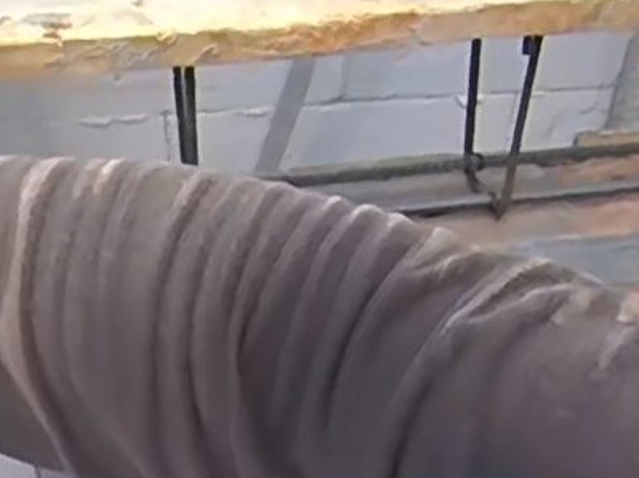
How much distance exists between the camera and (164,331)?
12.32 inches

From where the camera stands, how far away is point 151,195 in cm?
32.3

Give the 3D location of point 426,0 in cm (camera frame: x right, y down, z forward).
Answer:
(5.2, -11.7, 47.8)

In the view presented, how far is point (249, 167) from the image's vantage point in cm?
155.9

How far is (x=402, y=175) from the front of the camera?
66.3 cm

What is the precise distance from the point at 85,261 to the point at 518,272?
14.0 centimetres

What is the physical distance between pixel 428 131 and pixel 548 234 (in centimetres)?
98.7

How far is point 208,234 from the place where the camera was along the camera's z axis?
1.042 ft

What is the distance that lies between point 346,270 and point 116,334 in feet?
0.26

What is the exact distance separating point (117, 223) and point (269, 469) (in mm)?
101

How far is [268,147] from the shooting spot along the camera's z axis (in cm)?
151.9

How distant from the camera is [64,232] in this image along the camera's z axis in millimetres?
310

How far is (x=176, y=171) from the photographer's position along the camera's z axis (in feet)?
1.09

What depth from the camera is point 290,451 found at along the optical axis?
0.33 metres

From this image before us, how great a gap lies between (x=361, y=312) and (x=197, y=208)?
0.07 metres

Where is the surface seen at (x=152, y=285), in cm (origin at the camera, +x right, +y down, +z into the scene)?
(-5.5, 1.5, 31.1)

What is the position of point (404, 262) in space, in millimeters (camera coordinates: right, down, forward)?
(27, 8, 313)
